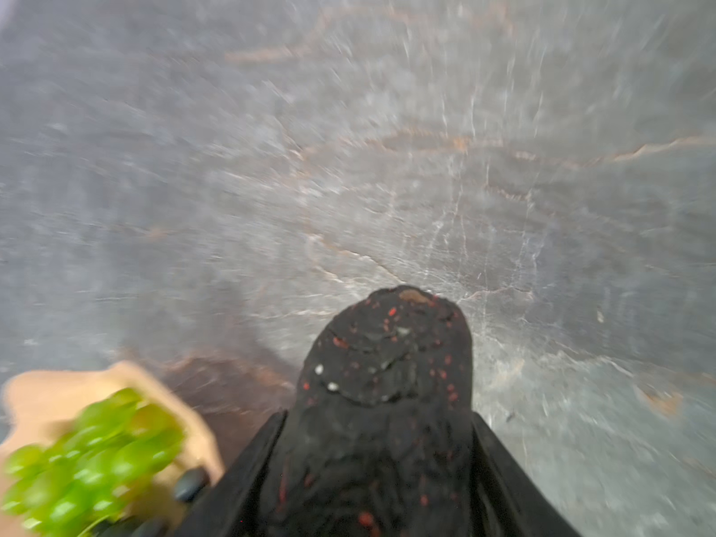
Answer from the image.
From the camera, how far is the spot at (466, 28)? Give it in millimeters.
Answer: 217 millimeters
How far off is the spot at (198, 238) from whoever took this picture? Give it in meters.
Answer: 0.266 meters
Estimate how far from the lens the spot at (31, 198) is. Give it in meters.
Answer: 0.346 meters
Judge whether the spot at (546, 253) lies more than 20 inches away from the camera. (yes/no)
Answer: No
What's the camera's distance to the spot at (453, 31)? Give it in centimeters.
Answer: 22.0 centimeters
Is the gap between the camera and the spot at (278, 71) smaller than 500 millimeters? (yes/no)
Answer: Yes
